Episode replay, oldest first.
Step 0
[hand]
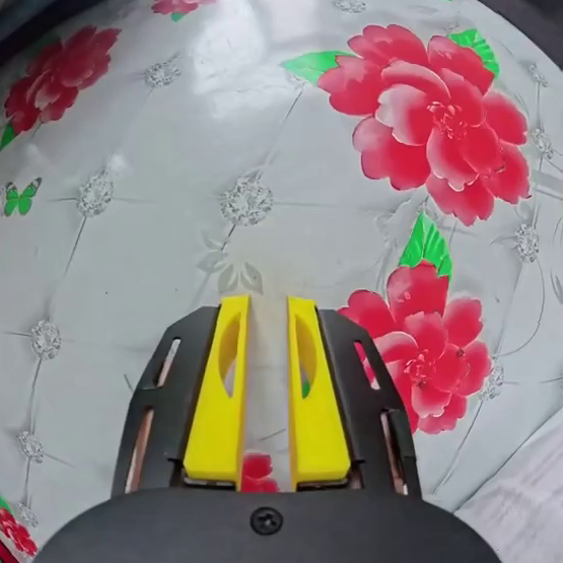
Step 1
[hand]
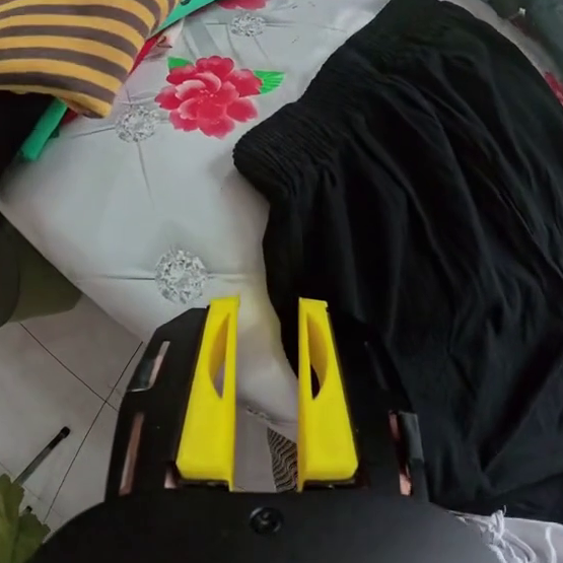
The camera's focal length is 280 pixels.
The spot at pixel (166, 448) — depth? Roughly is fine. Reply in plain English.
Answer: 60 mm, roughly.
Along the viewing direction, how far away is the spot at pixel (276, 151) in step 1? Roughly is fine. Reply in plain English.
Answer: Approximately 198 mm.
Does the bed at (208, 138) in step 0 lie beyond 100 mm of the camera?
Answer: Yes
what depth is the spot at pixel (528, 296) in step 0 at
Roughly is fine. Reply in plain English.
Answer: About 197 mm.
